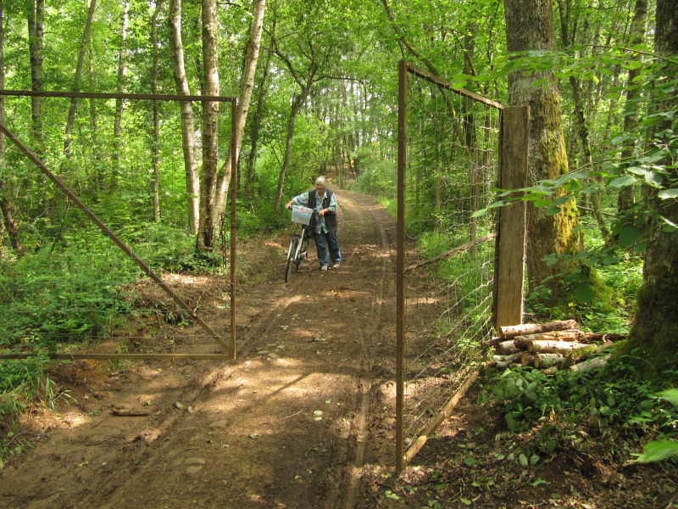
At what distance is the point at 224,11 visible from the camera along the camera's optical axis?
1504 centimetres

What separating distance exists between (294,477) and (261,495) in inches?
11.3

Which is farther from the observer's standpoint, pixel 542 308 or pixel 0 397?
pixel 542 308

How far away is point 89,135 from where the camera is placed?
703 cm

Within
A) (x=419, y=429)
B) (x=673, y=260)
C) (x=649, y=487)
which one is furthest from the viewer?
(x=419, y=429)

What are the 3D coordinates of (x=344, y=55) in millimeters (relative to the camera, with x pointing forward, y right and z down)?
(18906, 233, -8407)

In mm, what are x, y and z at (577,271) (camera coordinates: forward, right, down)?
(2229, 1190, 87)

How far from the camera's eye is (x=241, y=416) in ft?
13.5

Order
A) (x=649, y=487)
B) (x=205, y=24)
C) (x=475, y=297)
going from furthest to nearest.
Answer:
(x=205, y=24), (x=475, y=297), (x=649, y=487)

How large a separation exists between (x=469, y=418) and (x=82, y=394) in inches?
145

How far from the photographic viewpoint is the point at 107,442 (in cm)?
371

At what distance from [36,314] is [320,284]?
493 cm

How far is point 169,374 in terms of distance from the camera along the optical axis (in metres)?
4.98

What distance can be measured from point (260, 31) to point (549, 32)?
646cm

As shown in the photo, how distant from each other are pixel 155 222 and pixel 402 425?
16.7 feet

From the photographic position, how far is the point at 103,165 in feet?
19.8

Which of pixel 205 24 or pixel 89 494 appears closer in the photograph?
pixel 89 494

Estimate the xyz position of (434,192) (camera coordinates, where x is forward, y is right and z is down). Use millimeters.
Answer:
(5199, 1109, -715)

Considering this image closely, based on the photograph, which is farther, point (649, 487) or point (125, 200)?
point (125, 200)

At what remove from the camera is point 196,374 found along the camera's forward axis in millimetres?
4977

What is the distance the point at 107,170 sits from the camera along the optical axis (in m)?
5.82

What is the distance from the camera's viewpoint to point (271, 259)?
11.0 metres

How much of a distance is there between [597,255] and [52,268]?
214 inches
